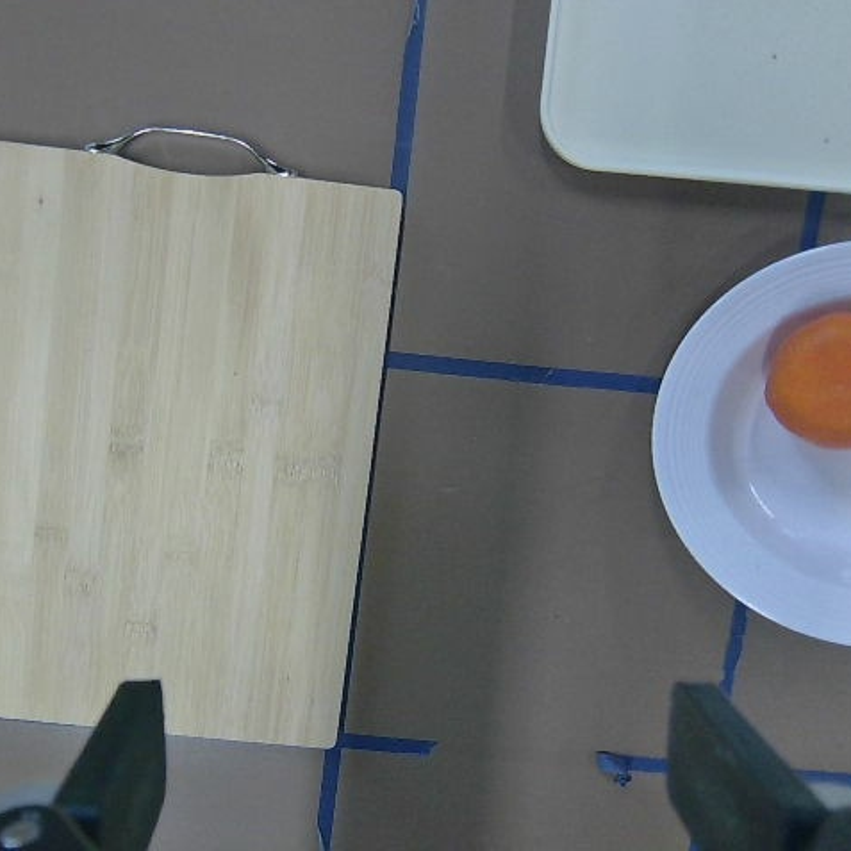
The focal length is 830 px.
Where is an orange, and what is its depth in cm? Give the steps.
Position in the image: (835, 386)
Opposite edges: (834, 313), (834, 446)
Span in the image = 446 - 313 = 133 px
True span ≈ 7.5 cm
Depth = focal length · true span / span in the image = 830 · 7.5 / 133 = 46.8 cm
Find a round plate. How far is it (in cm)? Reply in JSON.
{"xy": [791, 521], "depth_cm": 49.6}
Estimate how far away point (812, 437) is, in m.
0.467
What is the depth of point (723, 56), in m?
0.464
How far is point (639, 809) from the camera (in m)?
0.526
